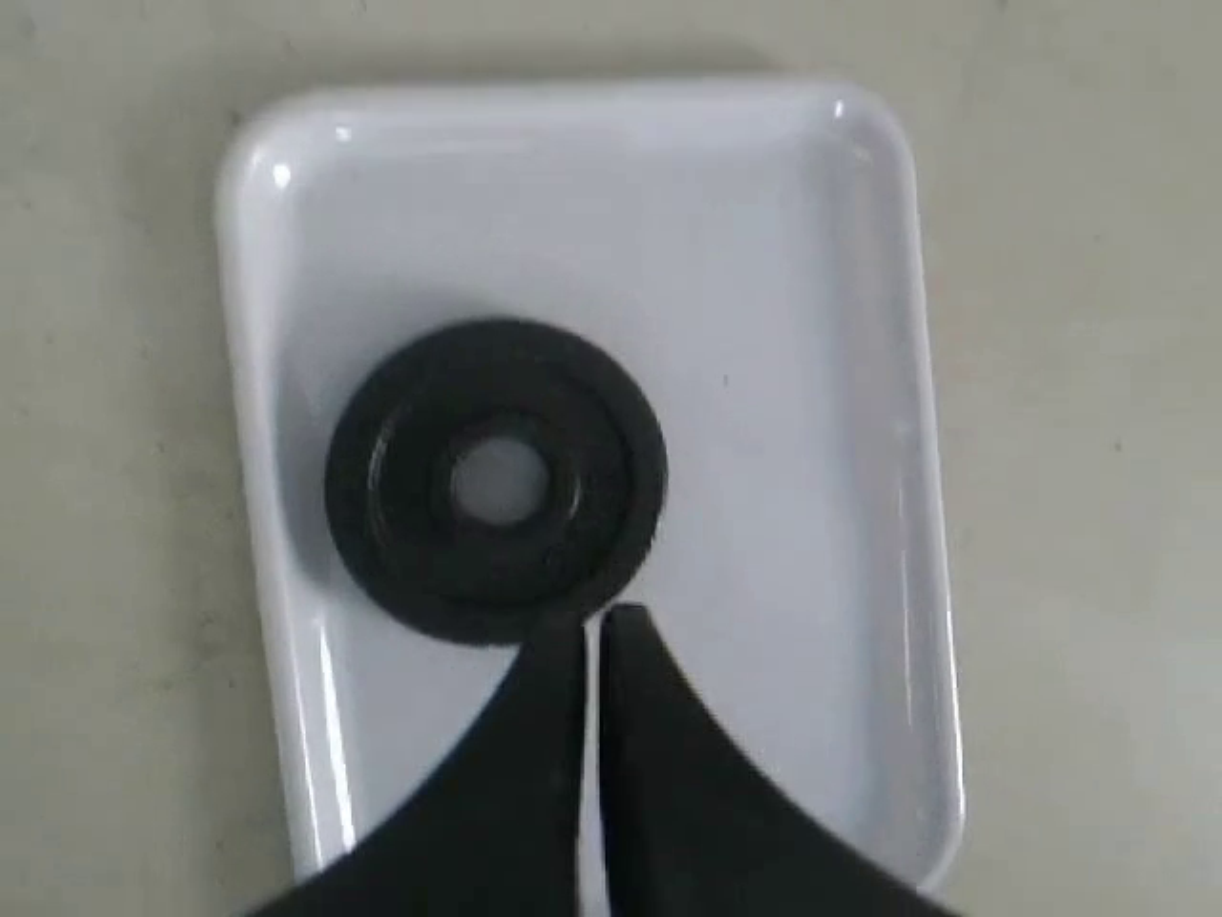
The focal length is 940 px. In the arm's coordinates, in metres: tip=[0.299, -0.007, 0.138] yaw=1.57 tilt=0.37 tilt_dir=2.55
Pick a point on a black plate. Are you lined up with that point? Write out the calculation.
Black plate: pixel (493, 480)
Spot straight below the gripper: (489, 505)
Gap right in the picture ≈ 0.001 m
Gap up in the picture ≈ 0.007 m
Picture right, in the arm's axes = (cos(yaw), sin(yaw)) = (cos(1.57), sin(1.57)) = (0.001, 1.000)
Picture up, in the arm's axes = (-sin(yaw), cos(yaw)) = (-1.000, 0.001)
Move = gap right · picture right + gap up · picture up = 0.001 · (0.001, 1.000) + 0.007 · (-1.000, 0.001) = (-0.007, 0.001) m
Goal = tip + move = (0.299, -0.007) + (-0.007, 0.001) = (0.292, -0.006) m
Length of the move = √((-0.007)² + 0.001²) = 0.007 m
Lined up (within 0.02 m)? 0.007 < 0.02, so yes
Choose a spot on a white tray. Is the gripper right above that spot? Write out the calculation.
White tray: pixel (802, 383)
Spot straight below the gripper: (489, 505)
Gap right in the picture ≈ 0.093 m
Gap up in the picture ≈ 0.035 m
Picture right, in the arm's axes = (cos(yaw), sin(yaw)) = (cos(1.57), sin(1.57)) = (0.001, 1.000)
Picture up, in the arm's axes = (-sin(yaw), cos(yaw)) = (-1.000, 0.001)
Move = gap right · picture right + gap up · picture up = 0.093 · (0.001, 1.000) + 0.035 · (-1.000, 0.001) = (-0.035, 0.093) m
Goal = tip + move = (0.299, -0.007) + (-0.035, 0.093) = (0.264, 0.086) m
Length of the move = √((-0.035)² + 0.093²) = 0.099 m
Lined up (within 0.02 m)? 0.099 ≥ 0.02, so no
